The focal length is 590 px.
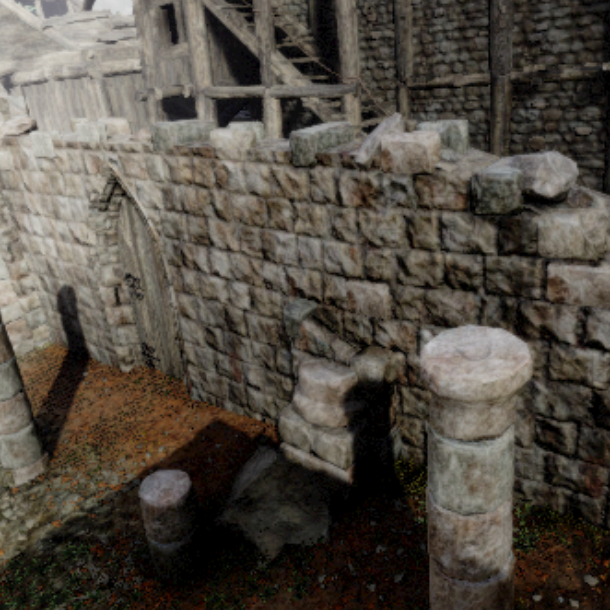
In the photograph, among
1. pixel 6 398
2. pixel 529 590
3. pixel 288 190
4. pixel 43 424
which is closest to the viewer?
pixel 529 590

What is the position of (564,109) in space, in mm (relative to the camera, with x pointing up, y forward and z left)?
(4125, 12373, -5507)

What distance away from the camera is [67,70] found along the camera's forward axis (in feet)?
65.5

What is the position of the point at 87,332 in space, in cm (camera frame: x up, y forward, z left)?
(-55, 1156, 421)

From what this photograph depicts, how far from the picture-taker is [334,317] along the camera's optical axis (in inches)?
283

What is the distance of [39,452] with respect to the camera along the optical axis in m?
8.67

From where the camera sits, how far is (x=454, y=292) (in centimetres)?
596

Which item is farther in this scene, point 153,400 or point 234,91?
point 234,91

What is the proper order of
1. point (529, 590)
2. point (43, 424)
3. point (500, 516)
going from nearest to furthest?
1. point (500, 516)
2. point (529, 590)
3. point (43, 424)

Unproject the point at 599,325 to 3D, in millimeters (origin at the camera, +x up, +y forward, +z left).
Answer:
(-184, 5148, -2616)

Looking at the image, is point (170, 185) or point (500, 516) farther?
point (170, 185)

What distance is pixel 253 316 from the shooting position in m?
8.16

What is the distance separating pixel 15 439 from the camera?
836cm

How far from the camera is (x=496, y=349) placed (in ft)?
10.5

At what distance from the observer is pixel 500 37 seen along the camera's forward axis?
1257cm

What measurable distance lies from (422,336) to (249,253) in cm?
264

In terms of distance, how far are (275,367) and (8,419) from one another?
375 centimetres

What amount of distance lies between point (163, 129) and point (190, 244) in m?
1.58

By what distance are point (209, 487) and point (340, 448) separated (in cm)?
212

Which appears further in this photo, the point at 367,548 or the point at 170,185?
the point at 170,185

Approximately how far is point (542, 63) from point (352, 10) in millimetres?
4155

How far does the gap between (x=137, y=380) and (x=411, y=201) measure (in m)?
6.68

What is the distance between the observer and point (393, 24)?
46.4 feet
